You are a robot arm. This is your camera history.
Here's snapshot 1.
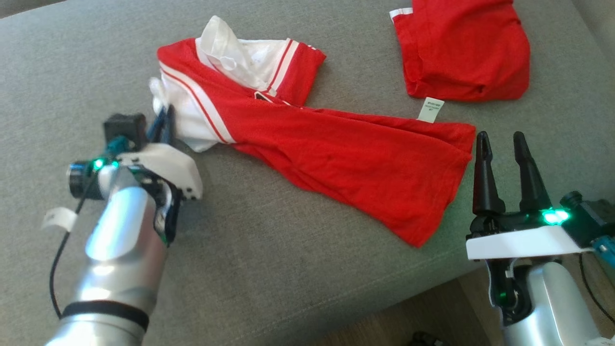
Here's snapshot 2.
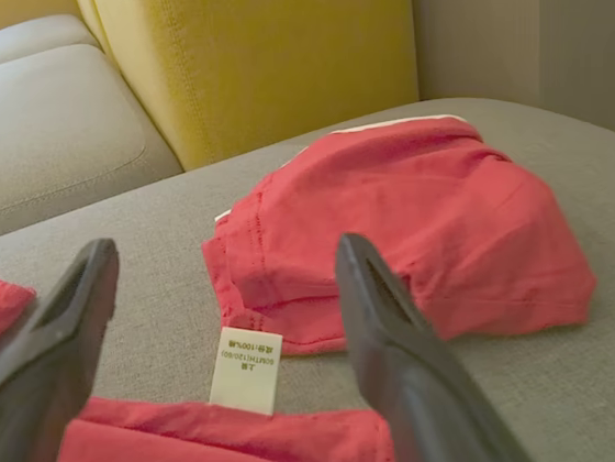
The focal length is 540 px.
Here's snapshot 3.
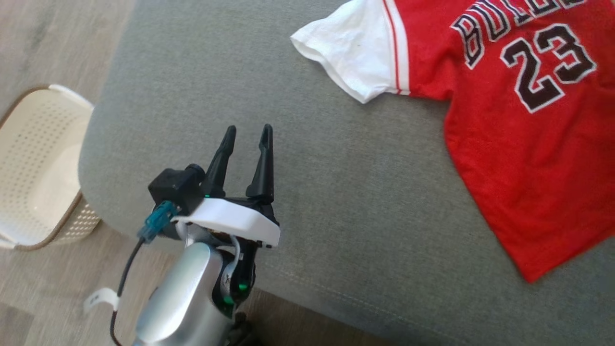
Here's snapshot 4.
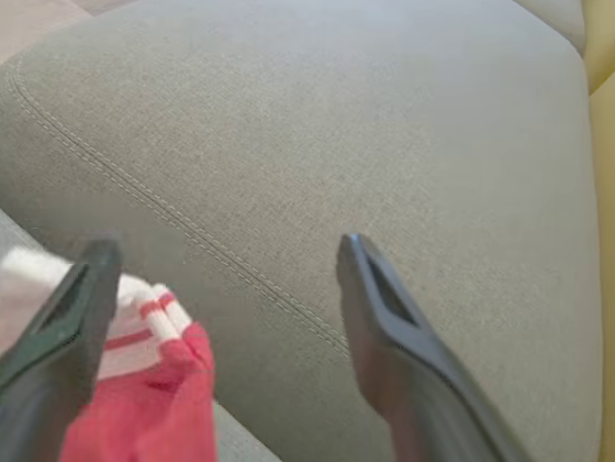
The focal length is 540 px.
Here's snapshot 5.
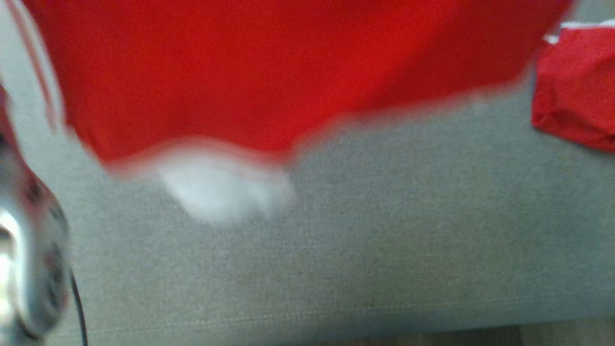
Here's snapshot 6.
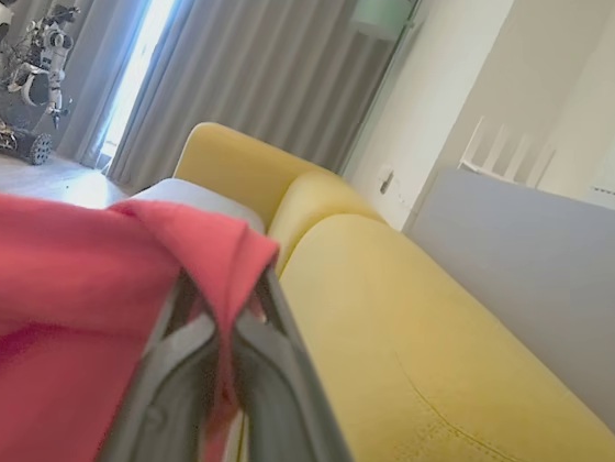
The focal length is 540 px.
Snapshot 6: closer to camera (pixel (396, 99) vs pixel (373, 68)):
pixel (396, 99)
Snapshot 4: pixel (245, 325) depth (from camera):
0.366 m
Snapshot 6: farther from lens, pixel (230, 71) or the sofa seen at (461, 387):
pixel (230, 71)
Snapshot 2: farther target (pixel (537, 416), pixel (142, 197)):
pixel (142, 197)
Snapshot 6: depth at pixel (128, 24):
3.436 m
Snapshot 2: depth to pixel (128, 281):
0.321 m
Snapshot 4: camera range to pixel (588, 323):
0.495 m
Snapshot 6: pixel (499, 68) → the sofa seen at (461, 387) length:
1.418 m
